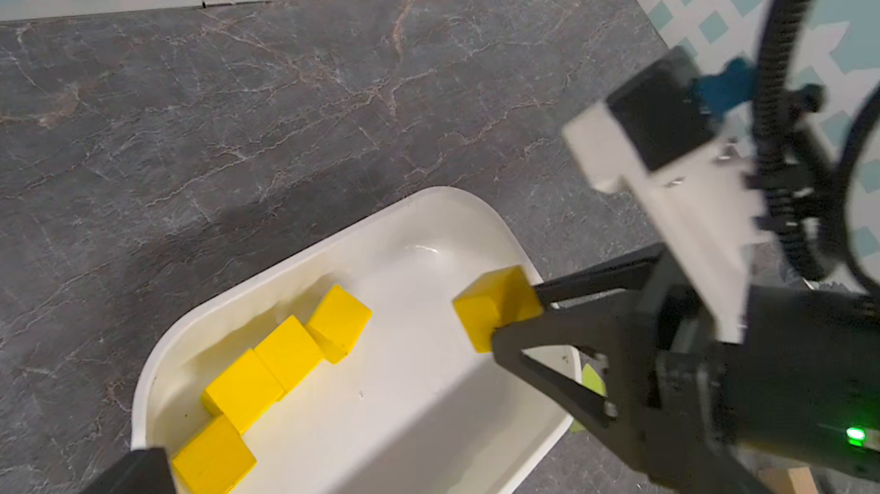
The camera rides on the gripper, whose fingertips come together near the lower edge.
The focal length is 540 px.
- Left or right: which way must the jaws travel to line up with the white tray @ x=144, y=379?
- Going by the photo, left.
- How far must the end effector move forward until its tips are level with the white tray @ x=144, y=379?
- Looks like 11.4 centimeters.
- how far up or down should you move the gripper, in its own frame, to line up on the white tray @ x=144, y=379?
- Go 9.6 centimeters down.
